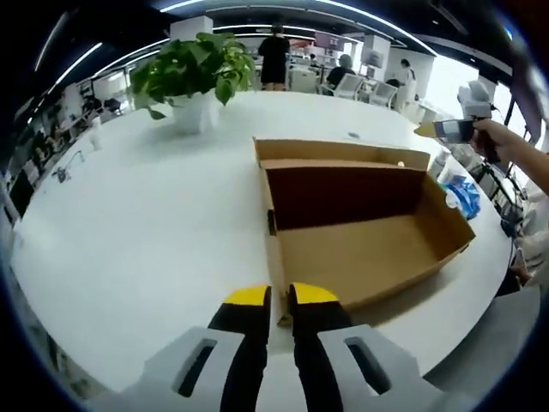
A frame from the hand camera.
- estimated depth of the shoe box at (360,232): 0.25 m
- line length the potted plant at (194,72) to the shoe box at (360,232): 0.46 m
- closest between the potted plant at (194,72) and the large white table at (129,224): the large white table
- distance from the large white table at (129,224) to pixel (208,203): 0.16 m
- pixel (292,81) depth from viewpoint: 2.48 m
- measured distance pixel (160,185) to pixel (184,69): 0.26 m
